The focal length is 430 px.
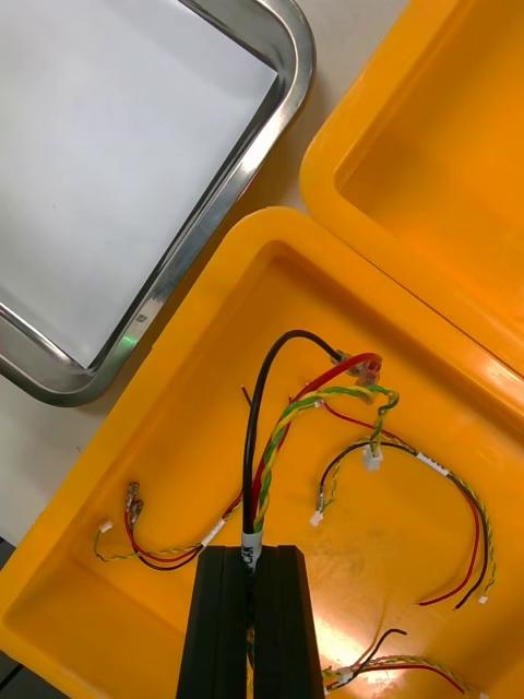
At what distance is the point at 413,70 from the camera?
0.592 feet

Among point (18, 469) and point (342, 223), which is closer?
point (342, 223)

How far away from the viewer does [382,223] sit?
0.827 feet

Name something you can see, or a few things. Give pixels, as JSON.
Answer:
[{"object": "bin", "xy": [165, 415]}]

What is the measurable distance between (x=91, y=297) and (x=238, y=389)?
0.111 meters

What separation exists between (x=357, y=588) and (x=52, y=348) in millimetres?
265

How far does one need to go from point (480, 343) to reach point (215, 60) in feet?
0.686

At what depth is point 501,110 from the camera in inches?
9.20

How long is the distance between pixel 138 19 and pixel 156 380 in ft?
0.674

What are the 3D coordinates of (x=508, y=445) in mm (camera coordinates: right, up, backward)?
(160, -60, -268)

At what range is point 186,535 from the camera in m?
0.302

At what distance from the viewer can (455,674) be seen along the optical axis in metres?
0.304

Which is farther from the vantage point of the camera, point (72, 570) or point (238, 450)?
point (72, 570)

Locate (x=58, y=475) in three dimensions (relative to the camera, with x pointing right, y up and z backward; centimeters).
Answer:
(-14.1, -9.2, -31.1)

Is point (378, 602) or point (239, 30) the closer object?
point (239, 30)

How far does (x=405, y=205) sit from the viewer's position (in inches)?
9.80

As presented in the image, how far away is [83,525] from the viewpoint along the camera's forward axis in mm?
298

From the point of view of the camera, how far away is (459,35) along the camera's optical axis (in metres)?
0.229
